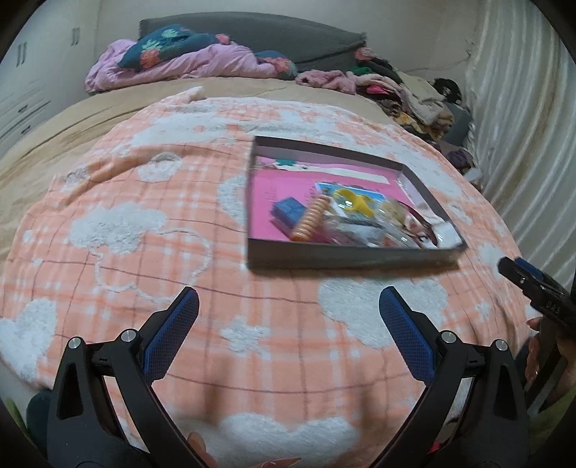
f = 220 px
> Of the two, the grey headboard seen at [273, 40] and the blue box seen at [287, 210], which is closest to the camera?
the blue box
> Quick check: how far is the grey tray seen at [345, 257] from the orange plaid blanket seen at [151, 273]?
~7.3 in
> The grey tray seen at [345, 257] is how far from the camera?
~8.2 in
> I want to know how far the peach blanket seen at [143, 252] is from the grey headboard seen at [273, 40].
~81.7 in
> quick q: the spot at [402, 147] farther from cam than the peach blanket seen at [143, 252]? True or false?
true
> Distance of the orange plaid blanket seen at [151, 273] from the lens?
~6.9 in
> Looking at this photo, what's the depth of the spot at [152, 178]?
~10.9 in
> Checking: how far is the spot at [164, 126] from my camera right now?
~16.5 in
